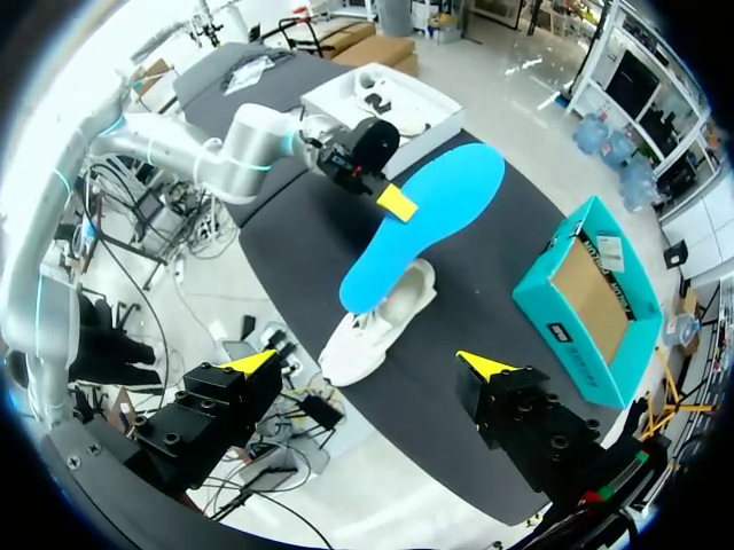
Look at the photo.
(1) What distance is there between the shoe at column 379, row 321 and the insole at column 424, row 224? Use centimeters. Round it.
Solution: Approx. 16 centimeters
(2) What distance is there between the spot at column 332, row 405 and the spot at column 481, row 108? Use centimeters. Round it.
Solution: Approx. 241 centimeters
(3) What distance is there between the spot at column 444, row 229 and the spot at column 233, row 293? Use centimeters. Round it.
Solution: Approx. 148 centimeters
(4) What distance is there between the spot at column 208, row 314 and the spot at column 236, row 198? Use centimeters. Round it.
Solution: Approx. 138 centimeters
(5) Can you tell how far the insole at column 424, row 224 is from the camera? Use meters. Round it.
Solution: Approx. 0.25 meters
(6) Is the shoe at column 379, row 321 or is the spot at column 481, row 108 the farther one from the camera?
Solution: The spot at column 481, row 108
